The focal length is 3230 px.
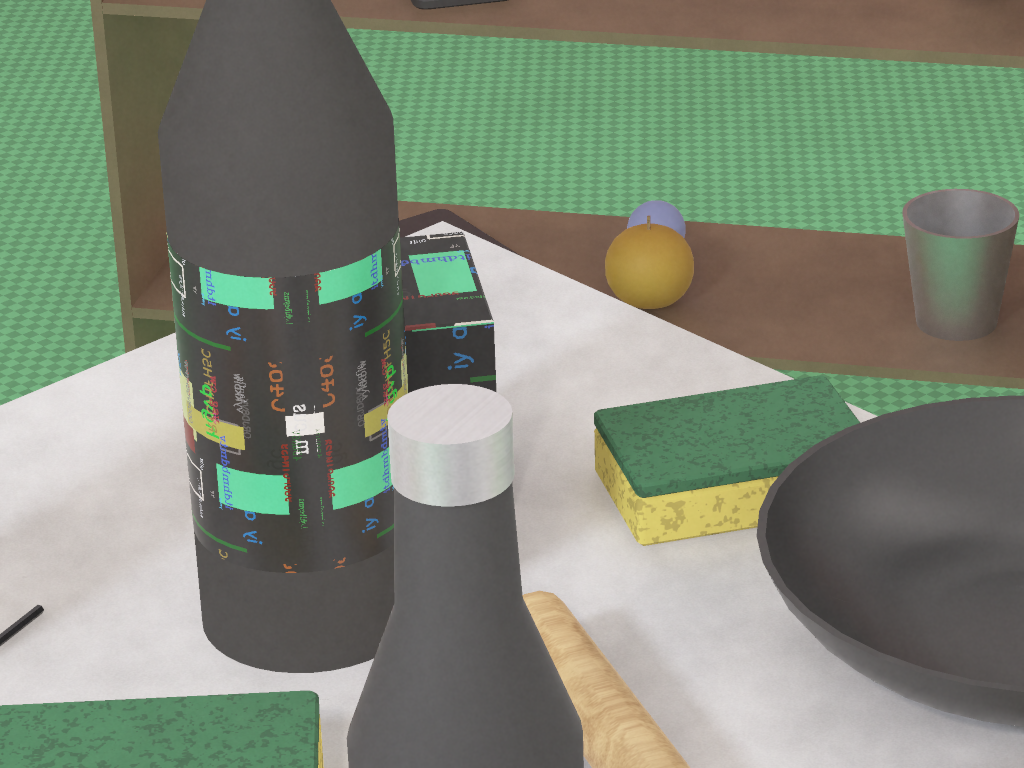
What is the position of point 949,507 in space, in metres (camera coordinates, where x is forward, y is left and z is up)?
(1.153, -0.156, -0.044)

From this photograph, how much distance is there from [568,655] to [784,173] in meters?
2.046

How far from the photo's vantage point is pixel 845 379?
8.870 ft

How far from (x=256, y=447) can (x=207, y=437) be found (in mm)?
20

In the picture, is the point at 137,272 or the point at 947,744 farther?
the point at 137,272

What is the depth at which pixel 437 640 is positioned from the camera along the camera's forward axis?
2.588 feet

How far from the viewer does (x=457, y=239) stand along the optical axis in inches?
46.58

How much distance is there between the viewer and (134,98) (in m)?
2.294

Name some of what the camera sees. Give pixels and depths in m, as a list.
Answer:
- sponge (709,454): 1.168 m

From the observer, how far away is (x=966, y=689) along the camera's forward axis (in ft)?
3.300

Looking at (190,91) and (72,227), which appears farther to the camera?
(72,227)

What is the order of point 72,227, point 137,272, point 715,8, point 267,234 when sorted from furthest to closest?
point 72,227, point 137,272, point 715,8, point 267,234

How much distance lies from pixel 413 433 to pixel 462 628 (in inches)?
2.06

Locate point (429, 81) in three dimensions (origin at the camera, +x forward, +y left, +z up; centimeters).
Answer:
(329.2, 8.4, 30.8)

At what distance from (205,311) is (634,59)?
2.315 m

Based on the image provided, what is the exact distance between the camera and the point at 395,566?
2.601ft

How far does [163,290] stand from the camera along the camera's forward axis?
92.39 inches

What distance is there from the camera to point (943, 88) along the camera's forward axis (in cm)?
323.5
